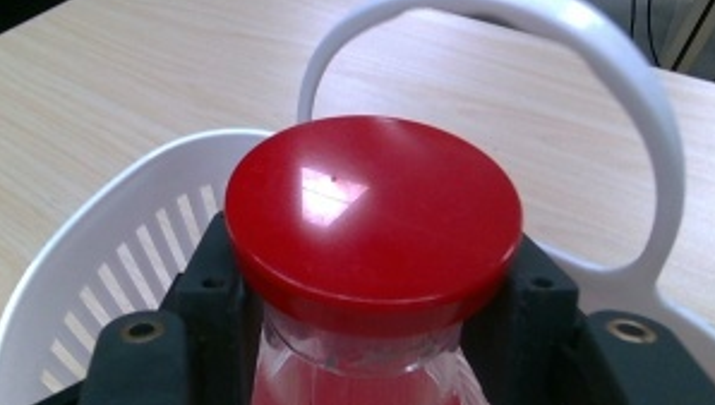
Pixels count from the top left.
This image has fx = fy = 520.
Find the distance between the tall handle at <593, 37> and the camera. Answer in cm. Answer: Around 9.1 centimeters.
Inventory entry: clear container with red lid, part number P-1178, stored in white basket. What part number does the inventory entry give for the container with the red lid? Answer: The part number given is P-1178.
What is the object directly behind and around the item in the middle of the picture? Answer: It is a white plastic basket with slots in its side and an arched handle.
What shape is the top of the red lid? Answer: The top of the red lid is round.
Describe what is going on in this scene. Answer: A gripper with dark jaws is holding a clear container with a shiny red lid. Behind it, a white slotted basket with an arched handle sits on a light wood-grain table. A few dark cables can be seen in the top right corner.
